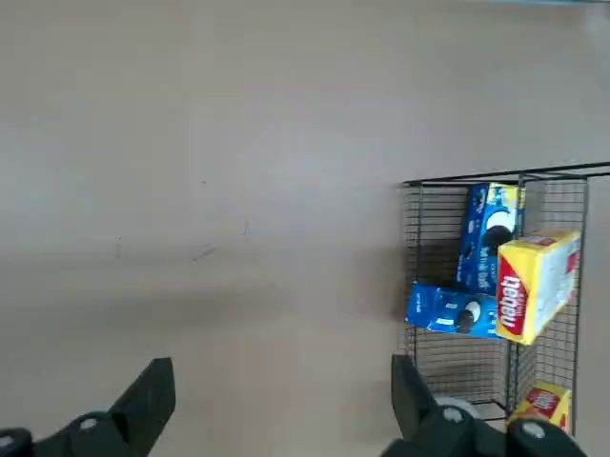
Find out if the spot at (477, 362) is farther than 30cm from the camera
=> yes
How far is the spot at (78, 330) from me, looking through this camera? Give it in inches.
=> 22.4in
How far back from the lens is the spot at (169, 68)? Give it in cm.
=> 55.7cm
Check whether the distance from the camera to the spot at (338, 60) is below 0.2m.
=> no
